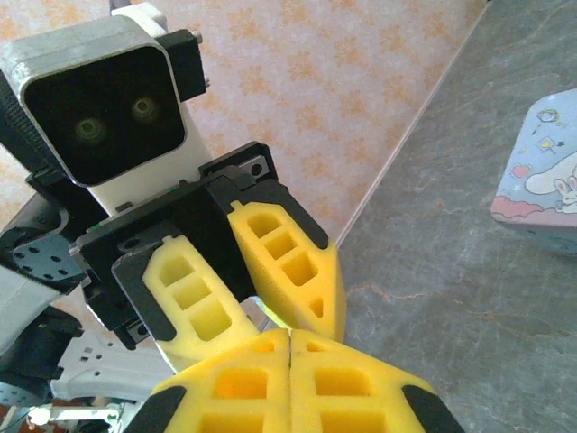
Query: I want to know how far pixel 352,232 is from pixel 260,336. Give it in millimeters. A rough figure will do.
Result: 584 mm
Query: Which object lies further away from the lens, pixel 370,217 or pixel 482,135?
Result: Pixel 370,217
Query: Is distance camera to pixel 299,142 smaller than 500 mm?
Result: No
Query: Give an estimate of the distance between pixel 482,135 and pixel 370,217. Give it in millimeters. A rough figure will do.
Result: 221 mm
